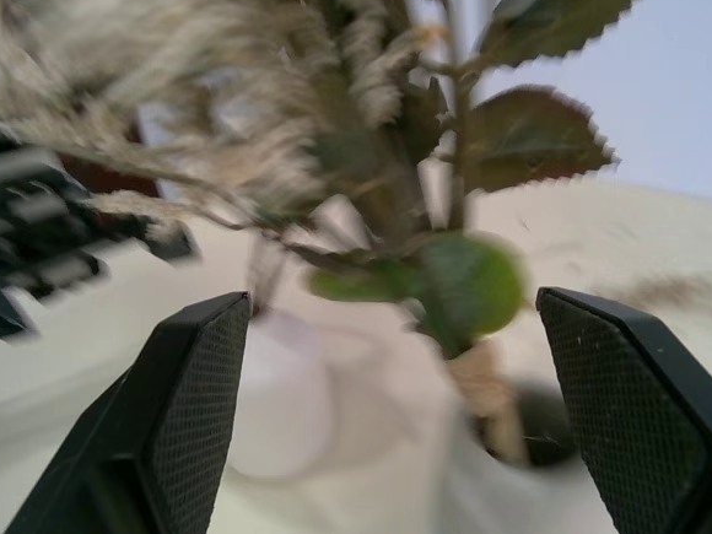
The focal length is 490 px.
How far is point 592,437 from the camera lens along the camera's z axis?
8.1 centimetres

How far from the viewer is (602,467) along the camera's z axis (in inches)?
3.09

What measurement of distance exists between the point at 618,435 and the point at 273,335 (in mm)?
208

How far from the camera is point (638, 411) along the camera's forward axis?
0.07 metres

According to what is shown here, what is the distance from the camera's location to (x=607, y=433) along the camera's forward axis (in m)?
0.08

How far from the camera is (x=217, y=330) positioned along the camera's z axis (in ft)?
0.27

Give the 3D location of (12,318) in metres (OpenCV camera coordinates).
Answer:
(-0.122, 0.018, 0.171)

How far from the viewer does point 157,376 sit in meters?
0.07

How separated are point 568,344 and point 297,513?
235 millimetres

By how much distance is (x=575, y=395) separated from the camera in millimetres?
88

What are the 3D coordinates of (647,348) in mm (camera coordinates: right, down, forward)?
(42, 12, 69)

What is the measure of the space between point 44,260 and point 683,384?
0.25 m

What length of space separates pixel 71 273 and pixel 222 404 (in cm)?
19.6

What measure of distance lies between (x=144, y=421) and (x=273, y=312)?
0.21 metres

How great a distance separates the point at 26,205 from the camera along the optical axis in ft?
0.72

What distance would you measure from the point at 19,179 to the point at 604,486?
0.25 m

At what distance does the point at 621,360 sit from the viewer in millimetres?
72

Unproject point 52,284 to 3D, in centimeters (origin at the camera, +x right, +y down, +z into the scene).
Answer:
(-14.8, 0.8, 23.4)
